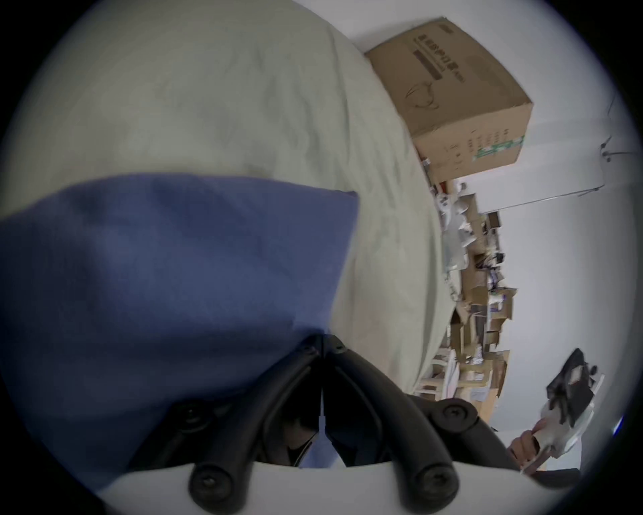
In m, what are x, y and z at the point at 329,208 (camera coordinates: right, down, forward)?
(0.005, -0.033, 0.124)

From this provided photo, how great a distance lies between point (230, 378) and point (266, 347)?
0.026 metres

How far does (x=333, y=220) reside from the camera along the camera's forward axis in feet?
0.418

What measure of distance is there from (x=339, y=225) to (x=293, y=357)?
89mm

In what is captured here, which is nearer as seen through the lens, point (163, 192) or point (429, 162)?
point (163, 192)

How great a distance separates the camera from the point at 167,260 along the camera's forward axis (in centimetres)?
6.5

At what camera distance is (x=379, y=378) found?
2.49 inches

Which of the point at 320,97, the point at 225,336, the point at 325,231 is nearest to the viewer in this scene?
the point at 225,336

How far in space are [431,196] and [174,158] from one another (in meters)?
0.638

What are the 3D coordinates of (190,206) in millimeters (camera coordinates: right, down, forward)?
(-59, -23, 70)

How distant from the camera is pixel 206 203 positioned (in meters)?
0.075

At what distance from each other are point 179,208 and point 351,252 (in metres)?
0.122

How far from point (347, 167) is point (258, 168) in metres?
0.092

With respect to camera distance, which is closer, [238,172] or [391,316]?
[238,172]

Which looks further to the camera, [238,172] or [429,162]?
[429,162]

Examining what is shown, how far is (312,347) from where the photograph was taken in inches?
3.50

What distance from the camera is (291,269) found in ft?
0.351

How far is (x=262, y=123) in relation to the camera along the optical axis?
0.315 ft

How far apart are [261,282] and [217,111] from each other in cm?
10.0

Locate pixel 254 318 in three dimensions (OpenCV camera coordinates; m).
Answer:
(-0.035, 0.031, 0.093)

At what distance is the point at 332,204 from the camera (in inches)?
4.95

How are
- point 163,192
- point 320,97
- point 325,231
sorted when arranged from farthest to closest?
point 320,97, point 325,231, point 163,192

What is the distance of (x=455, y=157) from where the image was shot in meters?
0.584
